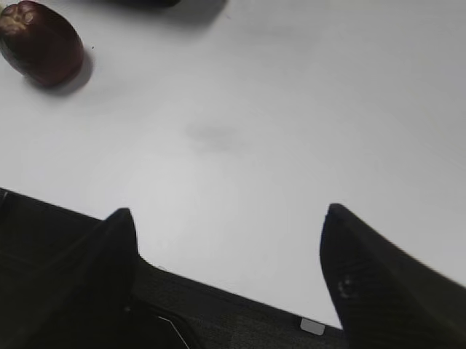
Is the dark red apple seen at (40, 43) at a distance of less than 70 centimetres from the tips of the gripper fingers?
yep
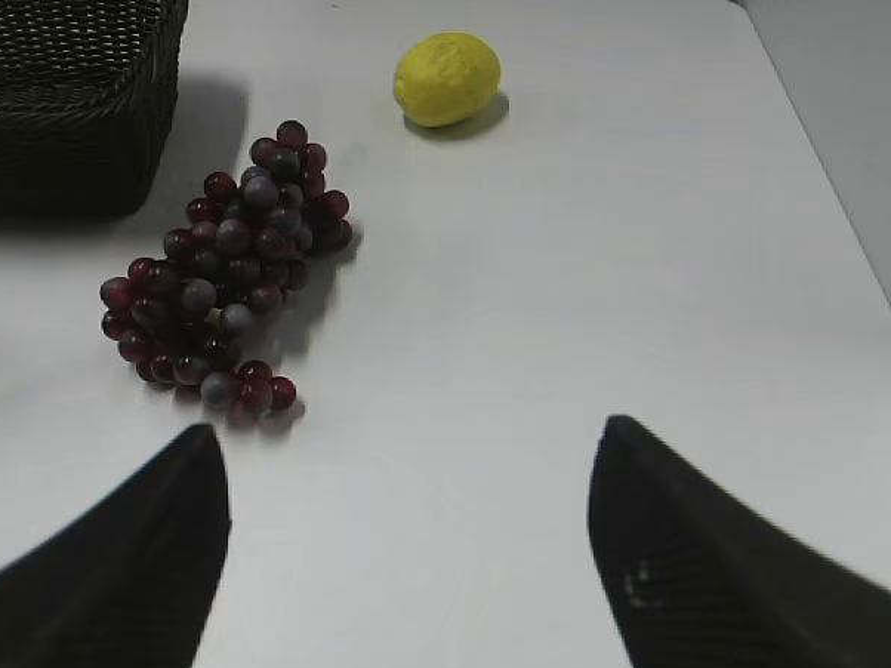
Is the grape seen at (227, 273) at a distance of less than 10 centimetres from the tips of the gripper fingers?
nope
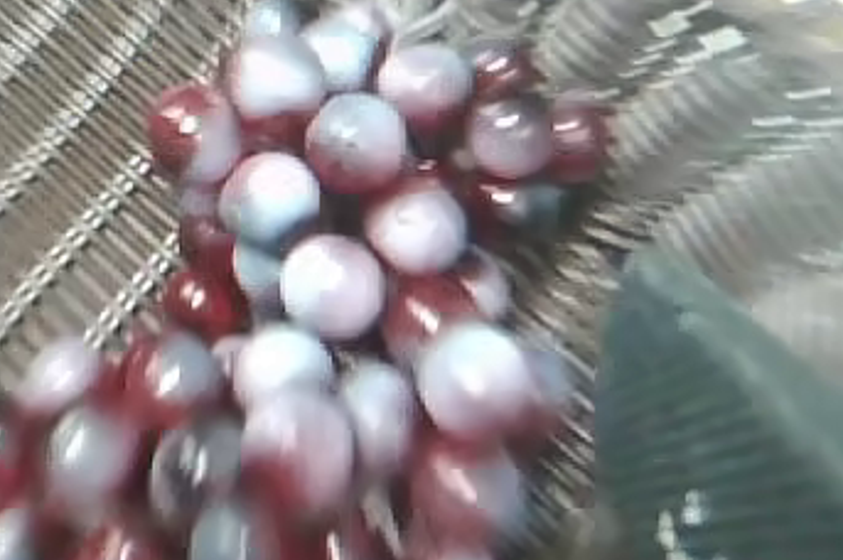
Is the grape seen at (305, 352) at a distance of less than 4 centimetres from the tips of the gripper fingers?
nope
